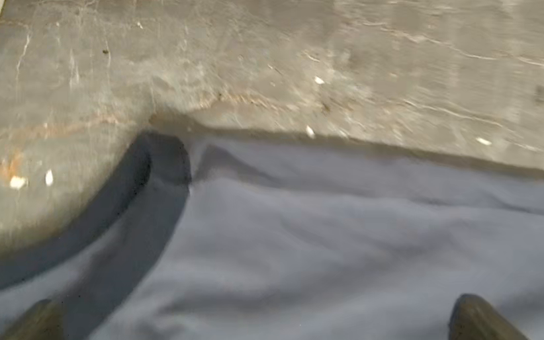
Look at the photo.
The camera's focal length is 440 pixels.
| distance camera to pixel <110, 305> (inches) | 8.2 |
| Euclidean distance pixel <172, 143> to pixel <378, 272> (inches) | 4.4 |
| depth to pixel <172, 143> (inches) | 8.2 |
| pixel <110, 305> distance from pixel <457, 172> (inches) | 6.8 |
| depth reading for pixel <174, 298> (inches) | 8.4 |
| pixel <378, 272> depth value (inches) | 8.7 |
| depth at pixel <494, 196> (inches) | 8.9 |
